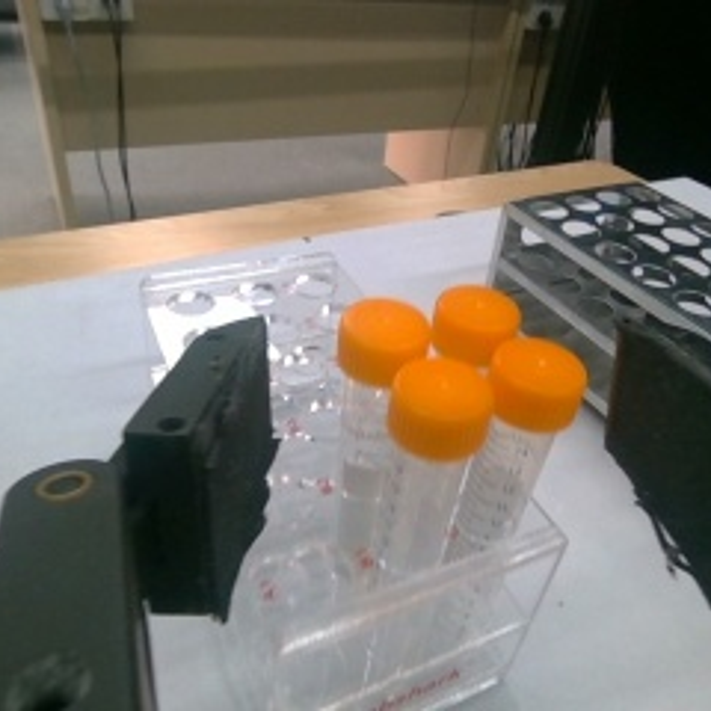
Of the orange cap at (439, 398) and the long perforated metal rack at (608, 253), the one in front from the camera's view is the orange cap.
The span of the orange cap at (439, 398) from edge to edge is 20 mm.
